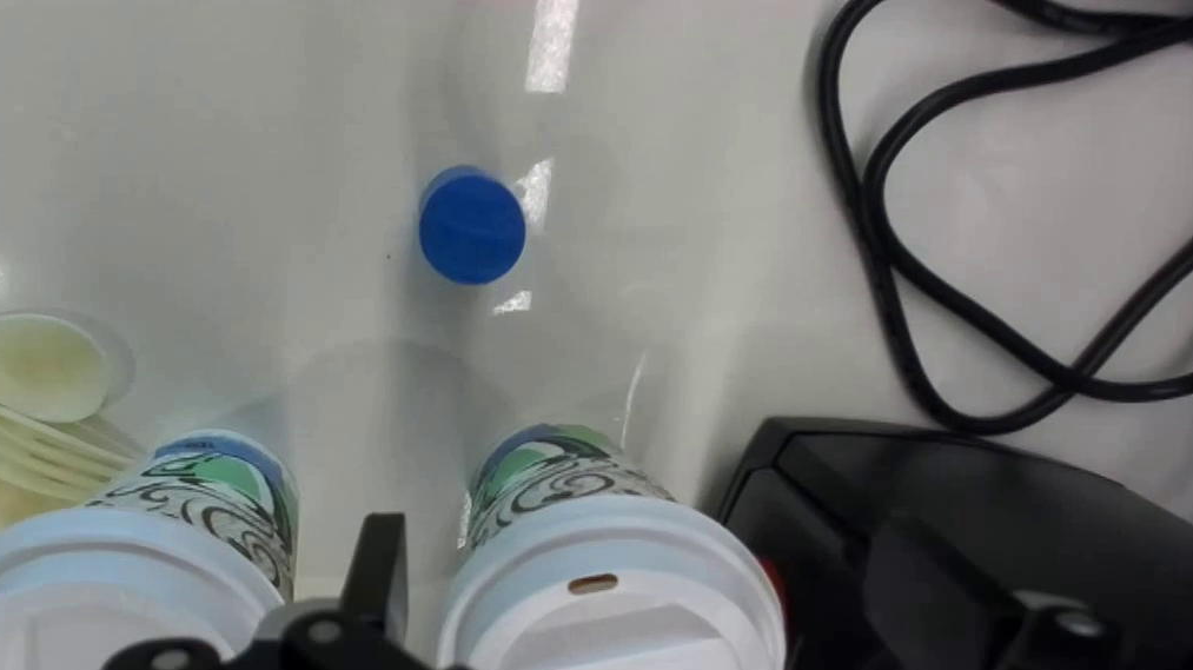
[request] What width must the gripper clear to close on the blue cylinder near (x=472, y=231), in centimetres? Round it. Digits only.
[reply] 3
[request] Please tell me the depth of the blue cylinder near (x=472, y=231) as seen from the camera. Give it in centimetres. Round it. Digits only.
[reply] 24
